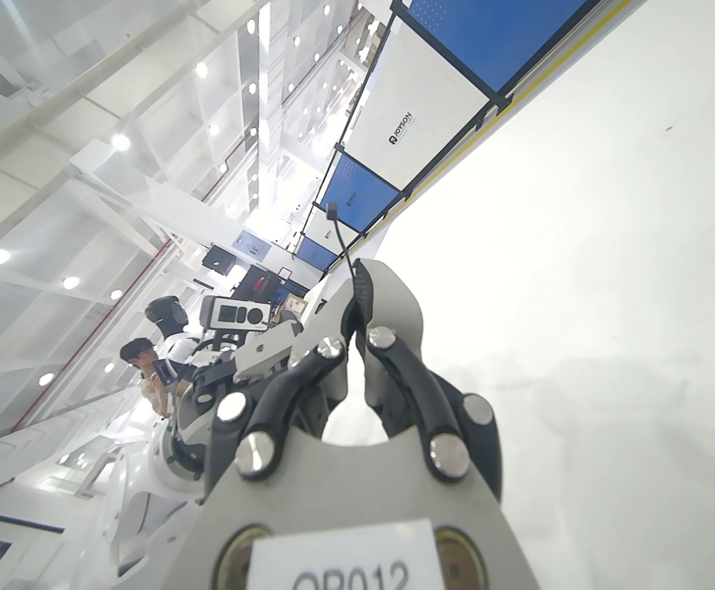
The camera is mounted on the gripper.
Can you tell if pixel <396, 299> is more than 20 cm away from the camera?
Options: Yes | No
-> No
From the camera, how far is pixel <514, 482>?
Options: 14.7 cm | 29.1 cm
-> 14.7 cm
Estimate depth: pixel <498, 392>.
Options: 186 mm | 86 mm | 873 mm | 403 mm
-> 186 mm
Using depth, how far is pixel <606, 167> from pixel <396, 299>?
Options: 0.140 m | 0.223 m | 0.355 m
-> 0.223 m
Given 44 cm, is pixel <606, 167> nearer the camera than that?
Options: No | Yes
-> Yes
